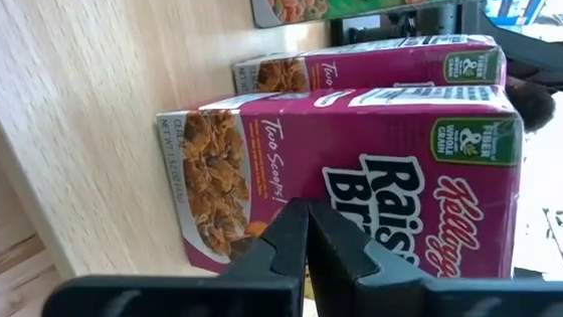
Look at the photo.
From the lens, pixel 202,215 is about 0.144 m away.
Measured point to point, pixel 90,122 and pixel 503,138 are 0.127 m apart.
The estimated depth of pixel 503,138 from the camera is 0.083 m.
